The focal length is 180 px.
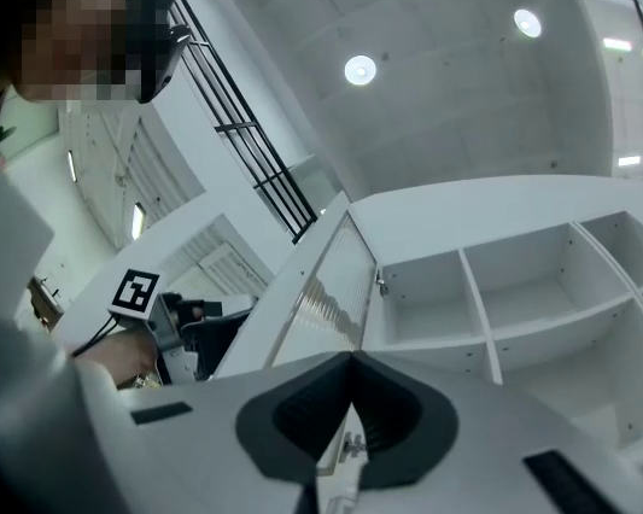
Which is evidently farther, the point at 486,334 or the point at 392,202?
the point at 392,202

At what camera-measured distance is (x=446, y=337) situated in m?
0.48

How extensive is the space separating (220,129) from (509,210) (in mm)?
2624

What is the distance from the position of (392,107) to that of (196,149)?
4.06m

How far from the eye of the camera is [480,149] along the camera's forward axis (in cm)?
293.7

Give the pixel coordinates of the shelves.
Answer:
[538, 304]

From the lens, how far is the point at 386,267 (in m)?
0.60

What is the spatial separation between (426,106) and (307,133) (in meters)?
2.71

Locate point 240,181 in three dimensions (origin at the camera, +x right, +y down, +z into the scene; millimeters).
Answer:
(-752, -684, 1573)

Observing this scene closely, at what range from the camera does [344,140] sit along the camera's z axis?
407.5 cm

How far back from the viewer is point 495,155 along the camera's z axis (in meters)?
2.82

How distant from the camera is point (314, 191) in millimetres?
4063

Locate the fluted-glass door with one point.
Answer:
[321, 287]

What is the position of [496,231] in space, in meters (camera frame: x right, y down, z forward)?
(0.913, -0.147, 0.692)

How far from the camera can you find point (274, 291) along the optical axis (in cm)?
26.2

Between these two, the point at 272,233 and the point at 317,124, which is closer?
the point at 272,233

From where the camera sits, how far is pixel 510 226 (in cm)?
64.8

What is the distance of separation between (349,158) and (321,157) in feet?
3.53

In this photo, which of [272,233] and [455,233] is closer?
[455,233]
